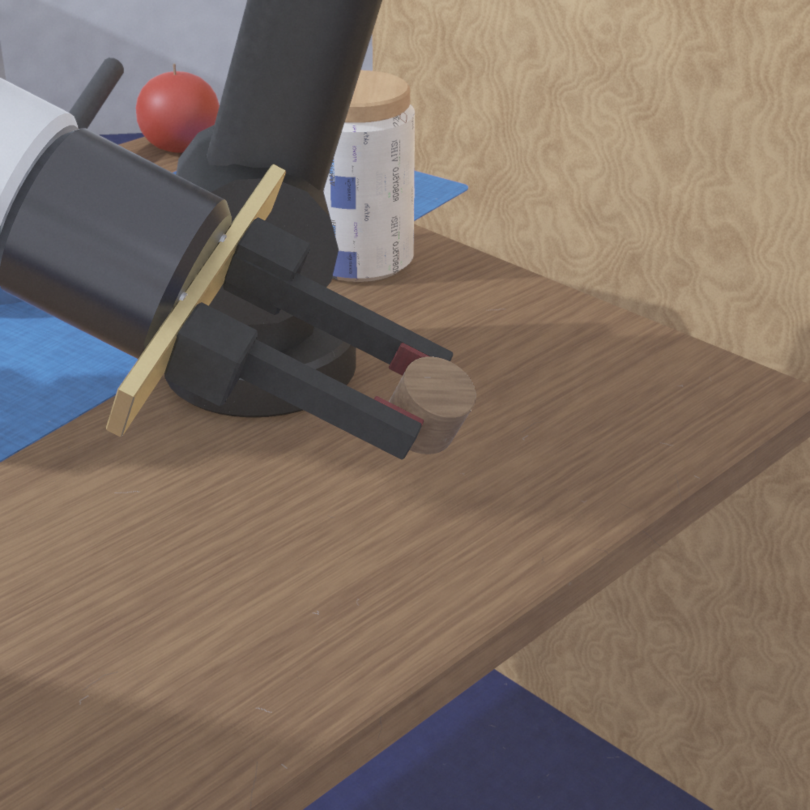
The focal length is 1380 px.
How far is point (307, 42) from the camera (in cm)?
81.5
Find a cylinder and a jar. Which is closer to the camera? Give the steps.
Cylinder: pixel (435, 401), depth ≈ 47.4 cm
Jar: pixel (374, 181), depth ≈ 104.1 cm
Depths: 47.4 < 104.1
Answer: cylinder
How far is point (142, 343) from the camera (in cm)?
46.4
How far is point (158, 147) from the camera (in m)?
1.313
